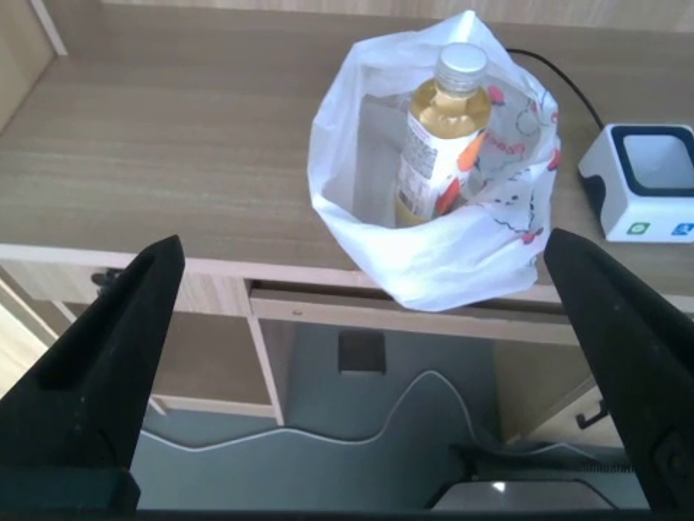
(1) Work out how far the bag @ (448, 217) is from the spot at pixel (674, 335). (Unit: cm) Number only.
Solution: 31.6
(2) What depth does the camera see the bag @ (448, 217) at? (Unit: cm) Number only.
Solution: 40.6
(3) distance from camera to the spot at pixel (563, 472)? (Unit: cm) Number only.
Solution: 106.4
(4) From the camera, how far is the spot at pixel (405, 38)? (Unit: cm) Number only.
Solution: 51.1
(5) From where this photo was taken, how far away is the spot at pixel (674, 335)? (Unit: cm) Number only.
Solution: 9.4
